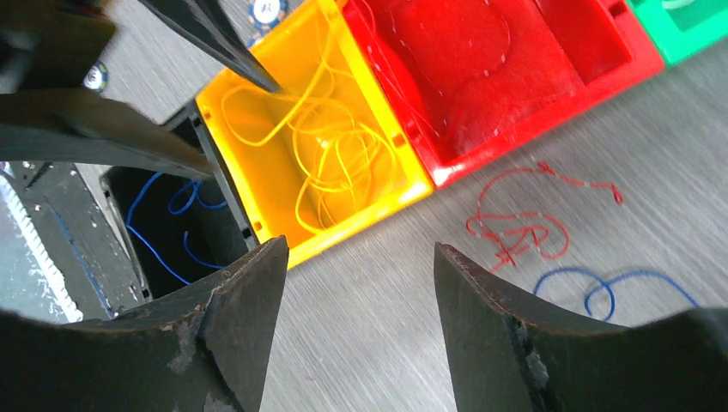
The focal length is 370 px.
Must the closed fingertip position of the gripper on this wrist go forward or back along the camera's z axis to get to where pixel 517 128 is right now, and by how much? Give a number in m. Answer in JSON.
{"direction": "forward", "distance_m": 0.044}

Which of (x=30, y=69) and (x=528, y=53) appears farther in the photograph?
(x=528, y=53)

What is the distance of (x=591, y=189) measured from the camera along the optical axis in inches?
9.85

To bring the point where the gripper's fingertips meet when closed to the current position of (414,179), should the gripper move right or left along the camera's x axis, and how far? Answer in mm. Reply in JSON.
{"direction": "right", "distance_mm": 30}

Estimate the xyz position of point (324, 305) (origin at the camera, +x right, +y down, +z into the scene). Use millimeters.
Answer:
(-36, 86, 323)

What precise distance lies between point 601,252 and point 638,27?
14.2 cm

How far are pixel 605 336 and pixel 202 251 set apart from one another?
0.36 metres

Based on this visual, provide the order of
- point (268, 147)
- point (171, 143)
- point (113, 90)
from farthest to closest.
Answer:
point (113, 90) → point (268, 147) → point (171, 143)

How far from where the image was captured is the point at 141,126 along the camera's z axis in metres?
0.20

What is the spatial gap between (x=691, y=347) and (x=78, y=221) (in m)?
0.54

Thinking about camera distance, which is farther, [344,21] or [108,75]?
[108,75]

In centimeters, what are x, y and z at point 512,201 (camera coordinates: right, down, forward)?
(10.6, -0.4, 26.8)

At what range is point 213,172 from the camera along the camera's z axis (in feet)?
0.71

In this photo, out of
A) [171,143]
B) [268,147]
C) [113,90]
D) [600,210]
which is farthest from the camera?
[113,90]

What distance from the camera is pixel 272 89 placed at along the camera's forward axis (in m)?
0.20

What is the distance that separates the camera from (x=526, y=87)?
259mm

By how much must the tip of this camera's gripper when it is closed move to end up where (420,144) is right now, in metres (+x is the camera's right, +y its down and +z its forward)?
(0.034, -0.052, 0.061)

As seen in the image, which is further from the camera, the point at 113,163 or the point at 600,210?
the point at 600,210

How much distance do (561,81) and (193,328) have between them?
0.27 m

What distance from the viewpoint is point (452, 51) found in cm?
27.7

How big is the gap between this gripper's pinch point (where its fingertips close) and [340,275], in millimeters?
174

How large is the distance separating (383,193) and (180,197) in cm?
20.2

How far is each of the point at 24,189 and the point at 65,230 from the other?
3.45 inches

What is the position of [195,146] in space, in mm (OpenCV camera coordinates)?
(-161, -58, 349)

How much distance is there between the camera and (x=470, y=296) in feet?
0.32

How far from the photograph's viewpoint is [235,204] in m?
0.26

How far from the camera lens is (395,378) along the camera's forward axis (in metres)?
0.30
